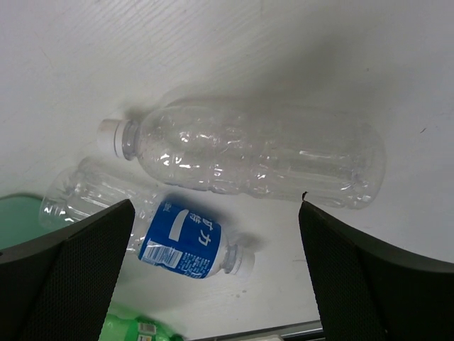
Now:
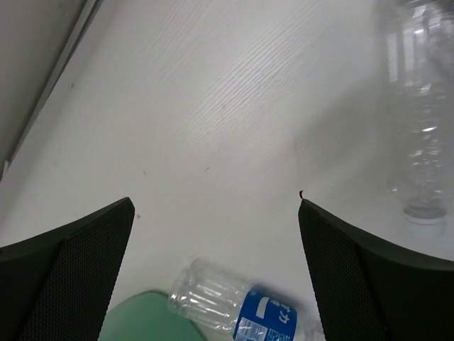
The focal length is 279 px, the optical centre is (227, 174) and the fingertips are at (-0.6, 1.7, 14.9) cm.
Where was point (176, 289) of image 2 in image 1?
[54, 197]
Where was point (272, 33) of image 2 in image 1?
out of view
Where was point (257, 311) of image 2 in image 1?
[171, 232]
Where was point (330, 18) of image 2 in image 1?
out of view
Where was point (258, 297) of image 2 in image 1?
[173, 212]
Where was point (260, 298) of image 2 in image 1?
[176, 213]
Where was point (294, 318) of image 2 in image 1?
[217, 236]
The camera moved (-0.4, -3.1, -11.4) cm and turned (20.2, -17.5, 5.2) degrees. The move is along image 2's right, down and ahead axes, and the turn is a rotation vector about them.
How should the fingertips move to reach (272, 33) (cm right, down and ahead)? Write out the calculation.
Same point in image 1: out of view, so can't triangulate
Depth ~ 28.1 cm
Right of the camera = (x - centre x) * depth / focal length = (272 - 227) * 28.1 / 279 = 4.5 cm
Down from the camera = (y - centre y) * depth / focal length = (33 - 174) * 28.1 / 279 = -14.2 cm
Offset = (right, down, depth) - fingertips = (4.5, -14.2, 28.1) - (-0.6, 1.7, 14.9) = (5.1, -15.9, 13.2) cm
Would the fingertips close on that exact spot? no
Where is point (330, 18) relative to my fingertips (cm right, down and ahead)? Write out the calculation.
Same point in image 1: out of view, so can't triangulate
Depth ~ 26.1 cm
Right of the camera ~ 9.8 cm
Down from the camera ~ -14.9 cm
Offset = (right, down, depth) - fingertips = (9.8, -14.9, 26.1) - (-0.6, 1.7, 14.9) = (10.4, -16.6, 11.2) cm
Would the fingertips close on that exact spot? no
